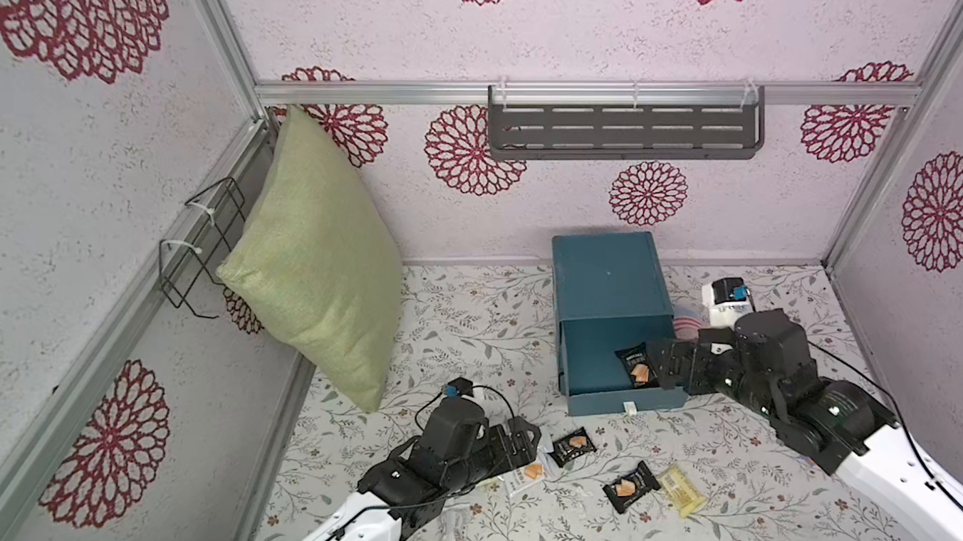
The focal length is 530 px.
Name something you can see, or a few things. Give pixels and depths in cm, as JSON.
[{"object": "black wire rack", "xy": [190, 269], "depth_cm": 77.0}, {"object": "green pillow", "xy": [332, 294], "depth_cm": 85.8}]
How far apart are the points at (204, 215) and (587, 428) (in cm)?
70.4
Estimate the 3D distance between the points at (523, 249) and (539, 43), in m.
0.477
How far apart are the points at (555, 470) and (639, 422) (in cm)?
18.5
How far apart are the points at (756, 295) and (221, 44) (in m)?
1.116
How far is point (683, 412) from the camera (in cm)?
99.4
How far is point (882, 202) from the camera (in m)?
1.112
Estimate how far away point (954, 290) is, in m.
0.913
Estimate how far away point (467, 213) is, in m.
1.181
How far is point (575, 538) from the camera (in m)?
0.853
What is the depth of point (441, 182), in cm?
112.0
